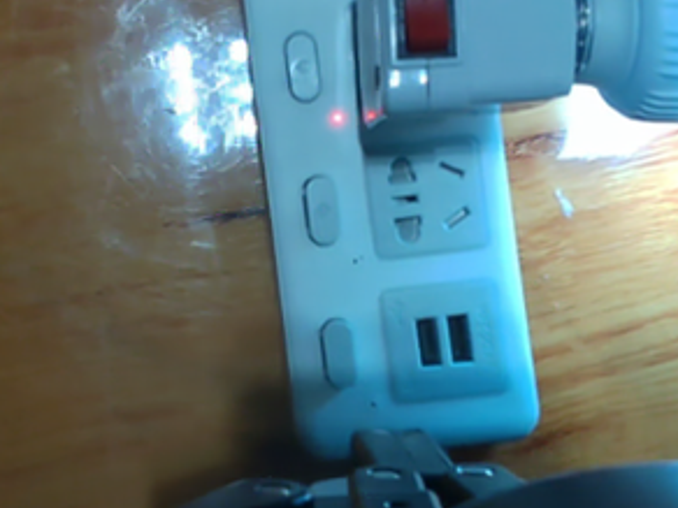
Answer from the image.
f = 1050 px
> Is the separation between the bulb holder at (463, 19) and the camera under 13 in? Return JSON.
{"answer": true}
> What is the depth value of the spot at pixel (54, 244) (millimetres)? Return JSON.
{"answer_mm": 330}
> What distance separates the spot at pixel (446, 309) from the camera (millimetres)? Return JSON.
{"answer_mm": 311}
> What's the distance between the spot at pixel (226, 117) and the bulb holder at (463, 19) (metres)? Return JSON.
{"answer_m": 0.109}
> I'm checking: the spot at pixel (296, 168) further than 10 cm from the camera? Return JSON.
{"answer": true}
